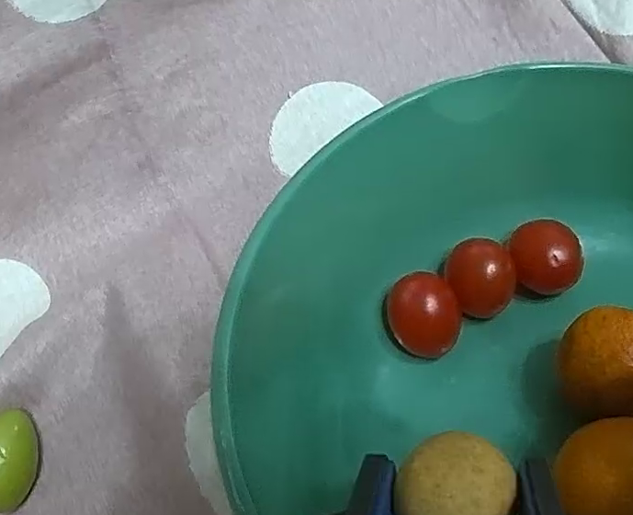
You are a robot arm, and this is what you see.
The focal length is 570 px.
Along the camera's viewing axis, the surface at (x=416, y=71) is 31.1 cm out.
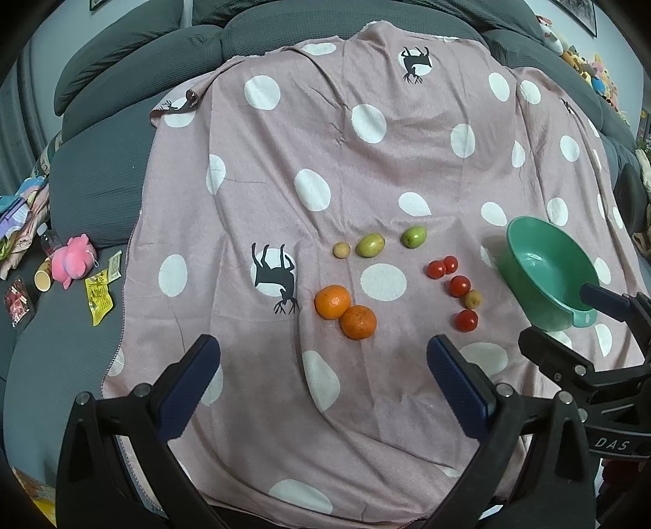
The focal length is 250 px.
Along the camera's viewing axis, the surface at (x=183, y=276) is 34.7 cm out.
